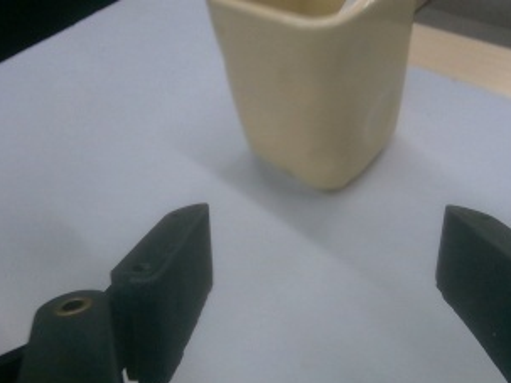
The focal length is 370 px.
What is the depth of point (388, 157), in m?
0.245
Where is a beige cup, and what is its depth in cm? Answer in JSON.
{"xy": [316, 54], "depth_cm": 15.4}
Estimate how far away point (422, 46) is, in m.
0.358
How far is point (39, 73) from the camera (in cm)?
35.2
